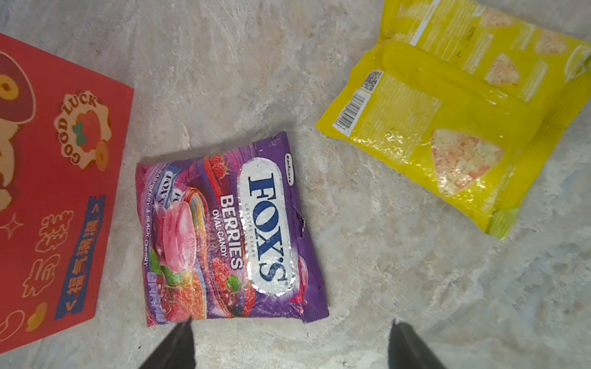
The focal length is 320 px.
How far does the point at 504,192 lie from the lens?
207mm

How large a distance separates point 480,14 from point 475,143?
0.079 metres

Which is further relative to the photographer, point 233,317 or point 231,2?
point 231,2

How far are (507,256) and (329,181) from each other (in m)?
0.133

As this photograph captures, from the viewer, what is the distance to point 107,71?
0.310 metres

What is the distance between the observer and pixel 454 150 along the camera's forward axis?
8.13 inches

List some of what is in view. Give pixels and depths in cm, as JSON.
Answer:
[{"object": "yellow packet", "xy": [465, 99], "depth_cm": 20.0}]

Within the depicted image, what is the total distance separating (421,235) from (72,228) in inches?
10.74

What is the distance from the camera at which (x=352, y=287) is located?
0.248 meters

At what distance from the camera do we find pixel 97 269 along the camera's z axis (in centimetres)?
29.8

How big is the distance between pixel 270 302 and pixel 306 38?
20.2 cm

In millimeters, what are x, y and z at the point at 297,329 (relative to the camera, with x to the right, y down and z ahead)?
(1, 107, 258)

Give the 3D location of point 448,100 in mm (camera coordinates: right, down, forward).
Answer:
(99, -51, 202)

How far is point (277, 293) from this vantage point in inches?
9.45

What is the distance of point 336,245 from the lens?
25.2 cm

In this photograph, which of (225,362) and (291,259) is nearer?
(291,259)

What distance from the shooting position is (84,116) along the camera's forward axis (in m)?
0.246

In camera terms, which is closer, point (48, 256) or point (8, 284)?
point (8, 284)
